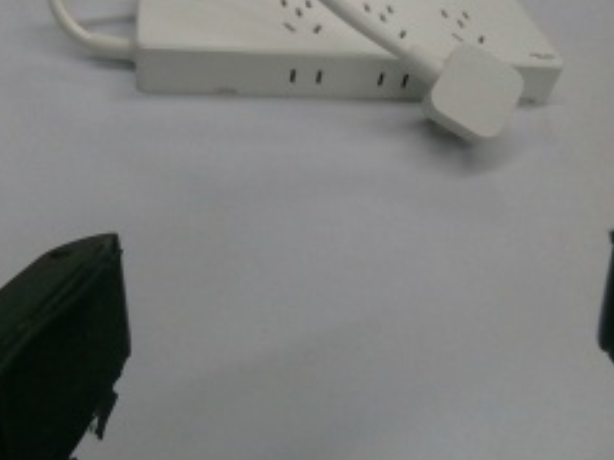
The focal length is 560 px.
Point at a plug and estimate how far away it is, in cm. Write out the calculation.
Pixel: (471, 101)
Endpoints: (452, 132), (494, 58)
Size in the image = √((494 − 452)² + (132 − 58)²) = 85 px
Actual size ≈ 3.7 cm
Distance = focal length × actual size / size in the image = 560 × 3.7 / 85 = 24.4 cm
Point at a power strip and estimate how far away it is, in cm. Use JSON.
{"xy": [240, 37], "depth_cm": 25.5}
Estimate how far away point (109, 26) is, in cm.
28.6
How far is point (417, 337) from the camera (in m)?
0.20
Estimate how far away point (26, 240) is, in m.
0.20
